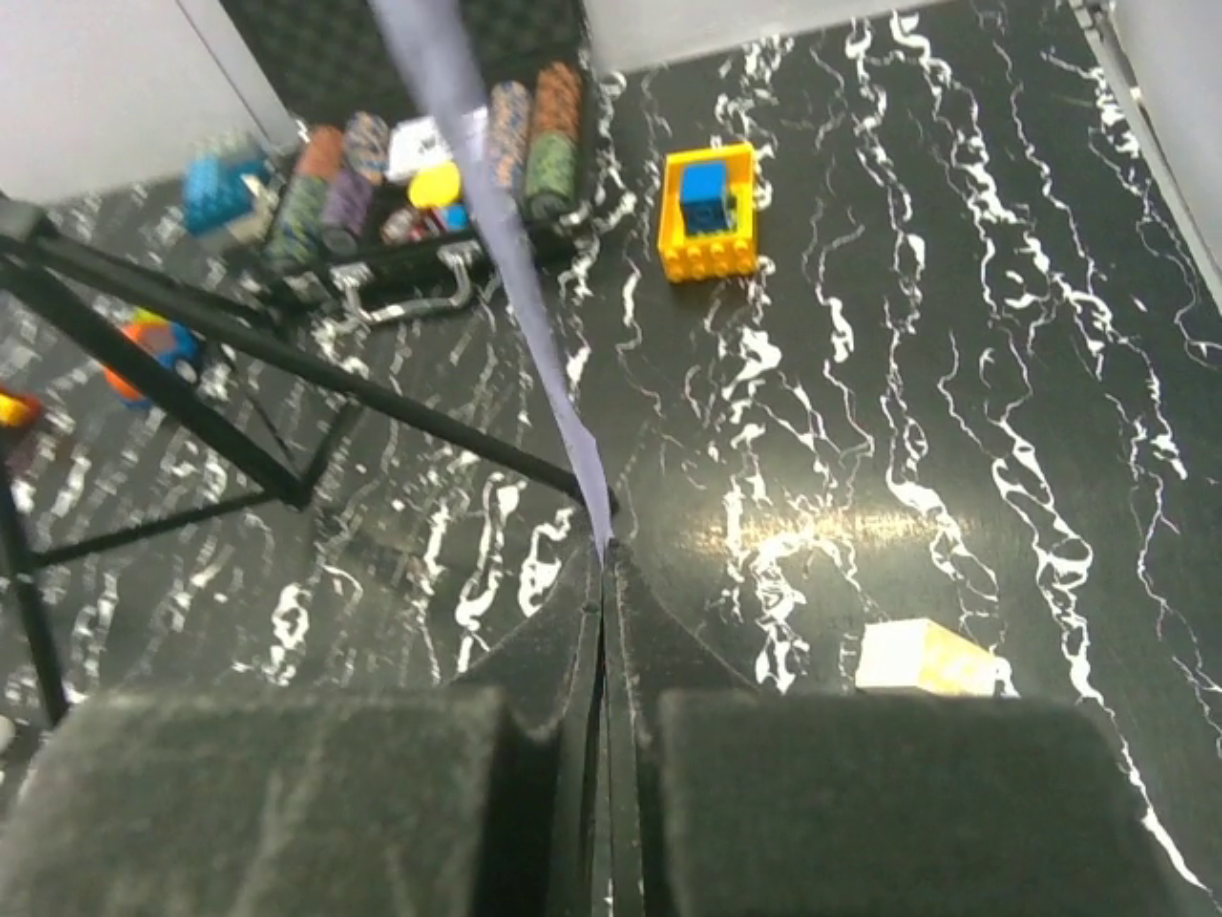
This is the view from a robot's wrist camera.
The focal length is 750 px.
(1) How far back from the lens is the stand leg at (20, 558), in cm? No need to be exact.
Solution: 37cm.
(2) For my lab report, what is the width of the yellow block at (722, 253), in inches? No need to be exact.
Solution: I'd say 3in.
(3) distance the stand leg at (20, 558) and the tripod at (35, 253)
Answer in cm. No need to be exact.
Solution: Best guess: 16cm.
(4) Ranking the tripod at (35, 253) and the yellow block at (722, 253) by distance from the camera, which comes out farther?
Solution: the yellow block
